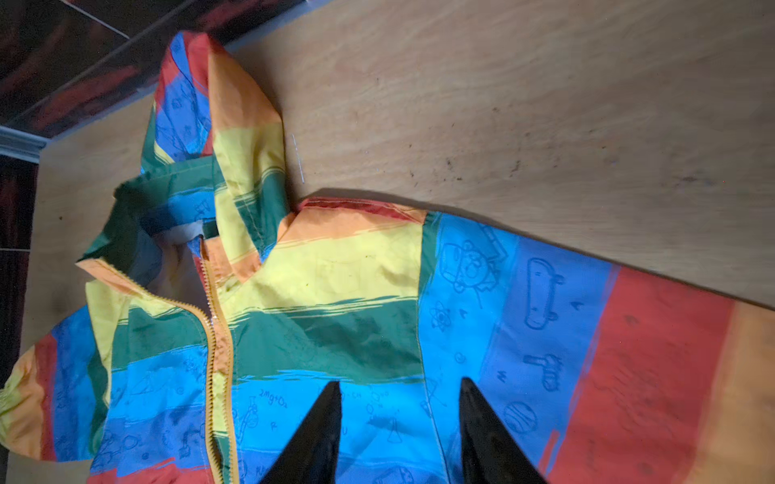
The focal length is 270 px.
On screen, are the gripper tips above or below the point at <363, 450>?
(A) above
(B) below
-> A
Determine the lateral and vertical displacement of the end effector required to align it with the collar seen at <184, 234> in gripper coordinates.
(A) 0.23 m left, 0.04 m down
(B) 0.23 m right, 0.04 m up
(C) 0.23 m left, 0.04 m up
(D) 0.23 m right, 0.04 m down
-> A
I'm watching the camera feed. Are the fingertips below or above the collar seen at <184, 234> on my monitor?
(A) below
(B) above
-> A
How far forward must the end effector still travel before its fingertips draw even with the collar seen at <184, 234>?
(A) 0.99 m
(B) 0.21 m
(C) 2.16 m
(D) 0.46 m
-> B
